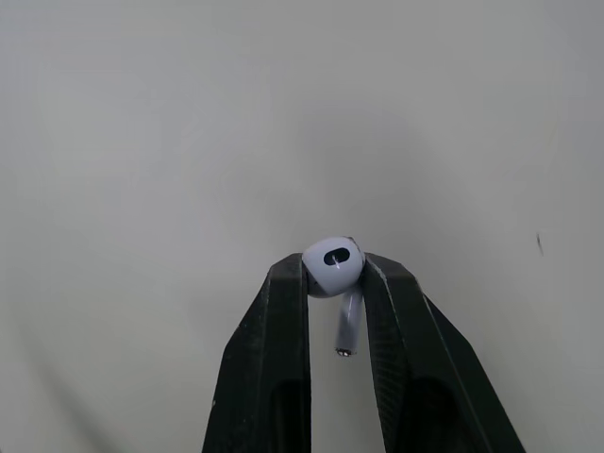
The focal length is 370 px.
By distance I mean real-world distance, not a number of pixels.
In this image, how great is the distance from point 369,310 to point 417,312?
1.8cm

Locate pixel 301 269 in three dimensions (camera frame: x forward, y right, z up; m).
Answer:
(0.084, 0.000, -0.010)

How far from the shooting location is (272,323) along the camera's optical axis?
0.224 ft

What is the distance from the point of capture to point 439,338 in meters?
0.07

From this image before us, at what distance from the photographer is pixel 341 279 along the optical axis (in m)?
0.09

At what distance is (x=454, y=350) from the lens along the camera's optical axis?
0.06 meters

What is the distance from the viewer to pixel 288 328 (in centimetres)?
6.7

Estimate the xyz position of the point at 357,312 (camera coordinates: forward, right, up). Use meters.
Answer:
(0.095, 0.014, -0.022)

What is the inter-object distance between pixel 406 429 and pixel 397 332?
17mm

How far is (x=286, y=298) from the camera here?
0.07 meters

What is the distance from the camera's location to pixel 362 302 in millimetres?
96

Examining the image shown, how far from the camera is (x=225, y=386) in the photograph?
61mm

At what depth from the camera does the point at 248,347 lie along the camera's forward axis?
0.07 metres

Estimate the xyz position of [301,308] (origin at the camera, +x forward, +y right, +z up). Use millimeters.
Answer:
(71, 0, -16)
